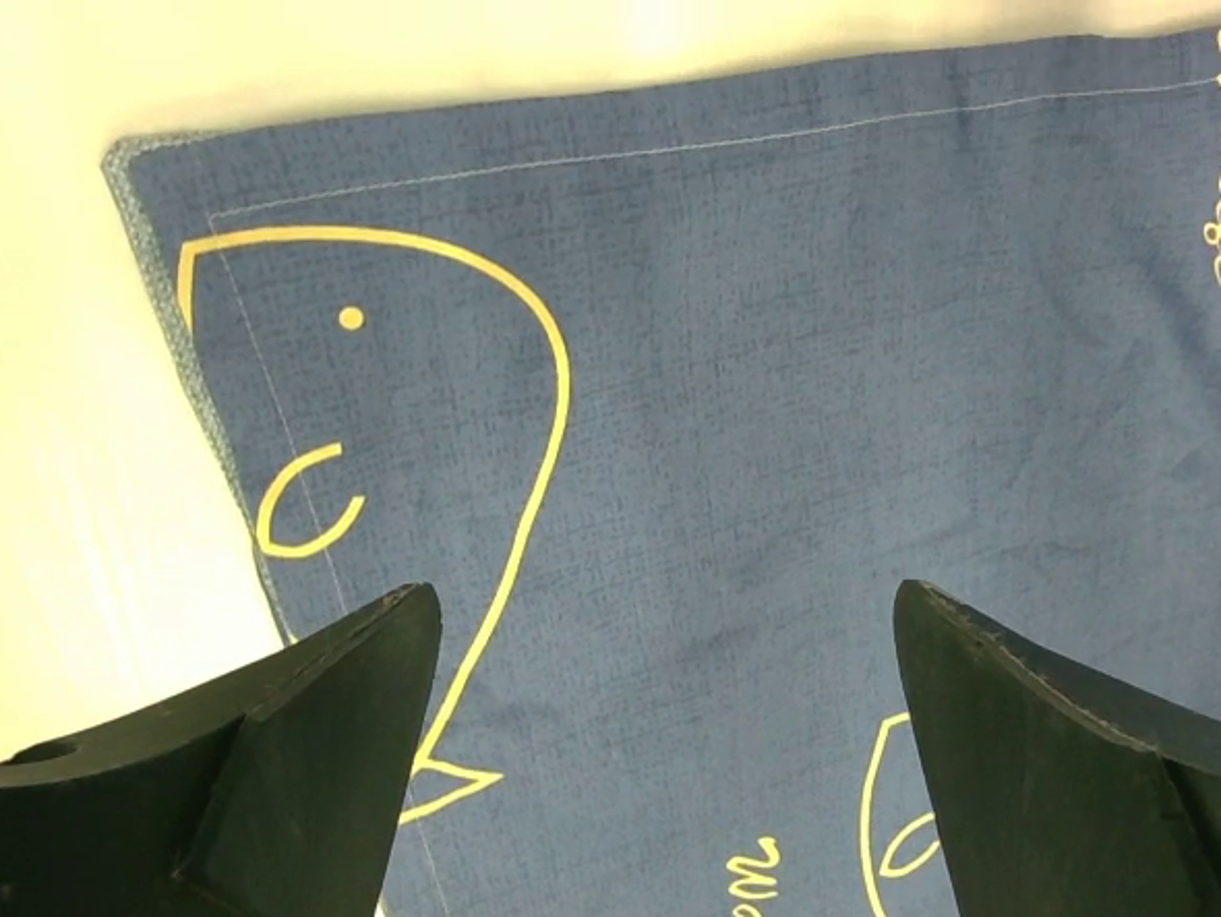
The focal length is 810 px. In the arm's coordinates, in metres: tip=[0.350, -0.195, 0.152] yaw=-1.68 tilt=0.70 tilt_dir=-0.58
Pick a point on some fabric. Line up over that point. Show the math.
Fabric: at (663, 371)
Going straight down, the gripper lands at: (526, 463)
Gap right in the picture ~ 0.047 m
Gap up in the picture ~ 0.028 m
Picture right, in the arm's axes = (cos(yaw), sin(yaw)) = (cos(-1.68), sin(-1.68)) = (-0.109, -0.994)
Picture up, in the arm's axes = (-sin(yaw), cos(yaw)) = (0.994, -0.109)
Move = gap right * picture right + gap up * picture up = 0.047 * (-0.109, -0.994) + 0.028 * (0.994, -0.109) = (0.023, -0.050) m
New position = tip + move = (0.350, -0.195) + (0.023, -0.050) = (0.373, -0.245) m
Length of the move = sqrt(0.023**2 + (-0.050)**2) = 0.055 m
Lined up to begin with (within 0.02 m)? 0.055 >= 0.02, so no
